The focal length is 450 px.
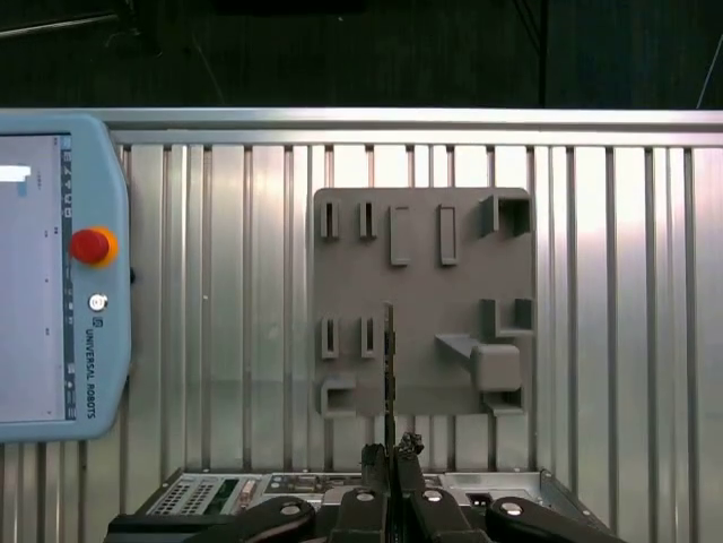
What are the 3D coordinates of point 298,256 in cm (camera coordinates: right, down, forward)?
(-5.9, -2.1, 43.2)

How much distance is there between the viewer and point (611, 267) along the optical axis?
43.8 centimetres

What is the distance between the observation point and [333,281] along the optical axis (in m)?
0.427

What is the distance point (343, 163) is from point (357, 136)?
1.17 inches

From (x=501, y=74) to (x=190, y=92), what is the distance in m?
0.836

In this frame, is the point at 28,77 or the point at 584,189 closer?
the point at 584,189

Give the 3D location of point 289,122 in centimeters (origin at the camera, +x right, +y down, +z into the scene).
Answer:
(-6.8, -15.1, 43.5)

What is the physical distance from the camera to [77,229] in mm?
396

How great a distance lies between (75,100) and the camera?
3.863 feet

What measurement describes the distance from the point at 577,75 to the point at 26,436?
4.586 feet

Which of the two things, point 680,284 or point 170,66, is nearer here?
point 680,284

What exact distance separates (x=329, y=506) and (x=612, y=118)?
1.538ft

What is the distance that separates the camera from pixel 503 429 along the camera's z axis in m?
0.433

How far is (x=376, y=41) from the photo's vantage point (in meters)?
1.203

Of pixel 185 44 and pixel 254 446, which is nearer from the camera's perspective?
pixel 254 446

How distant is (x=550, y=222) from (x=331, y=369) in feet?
0.842

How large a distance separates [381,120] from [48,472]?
0.468 metres

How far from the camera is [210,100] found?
118.6cm

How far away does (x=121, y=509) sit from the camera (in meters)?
0.426

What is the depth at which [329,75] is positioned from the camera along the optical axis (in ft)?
3.921

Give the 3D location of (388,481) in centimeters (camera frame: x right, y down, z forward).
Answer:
(0.8, 6.0, 13.1)
